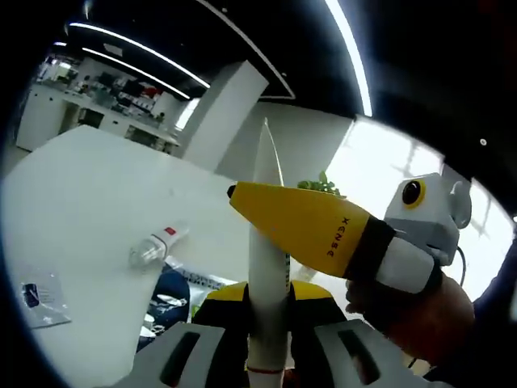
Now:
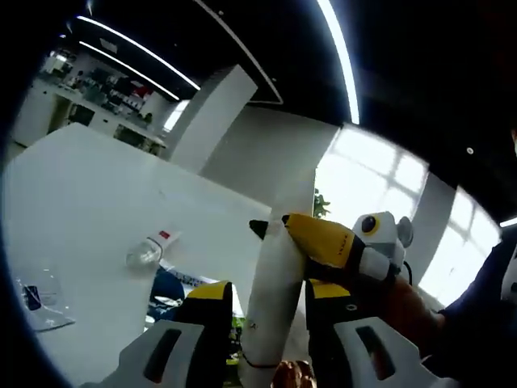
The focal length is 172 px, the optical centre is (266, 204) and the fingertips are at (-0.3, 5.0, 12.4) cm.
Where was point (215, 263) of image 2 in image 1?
[225, 261]
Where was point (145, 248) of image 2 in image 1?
[148, 245]
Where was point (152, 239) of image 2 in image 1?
[156, 236]
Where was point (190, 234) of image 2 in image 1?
[200, 231]
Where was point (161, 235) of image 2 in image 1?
[166, 231]
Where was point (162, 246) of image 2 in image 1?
[167, 243]
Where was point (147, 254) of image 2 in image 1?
[150, 251]
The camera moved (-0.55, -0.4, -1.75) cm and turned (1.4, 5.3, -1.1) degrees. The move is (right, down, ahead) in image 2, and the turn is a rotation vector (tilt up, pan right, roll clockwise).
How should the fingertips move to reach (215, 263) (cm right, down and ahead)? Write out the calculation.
Same point in image 1: (225, 261)
Lens distortion: small
With the camera's turn undone = (225, 261) rotated by (-1.4, -5.3, 1.1) degrees = (206, 266)
Disparity in x = 206 - 215 = -9 px, too small to triangulate
Depth ≈ 27.8 cm
Right of the camera ≈ -8.9 cm
Down from the camera ≈ 10.2 cm
From the fingertips = (right, down, depth) - fingertips = (-8.9, 10.2, 27.8) - (-0.3, 5.0, 12.4) = (-8.6, 5.2, 15.4) cm
Between the fingers? no
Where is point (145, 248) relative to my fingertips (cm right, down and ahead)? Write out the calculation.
Same point in image 1: (148, 245)
Lens distortion: too large to triangulate
Depth ≈ 16.1 cm
Right of the camera ≈ -14.3 cm
Down from the camera ≈ 5.2 cm
From the fingertips = (right, down, depth) - fingertips = (-14.3, 5.2, 16.1) - (-0.3, 5.0, 12.4) = (-14.0, 0.2, 3.7) cm
Between the fingers? no
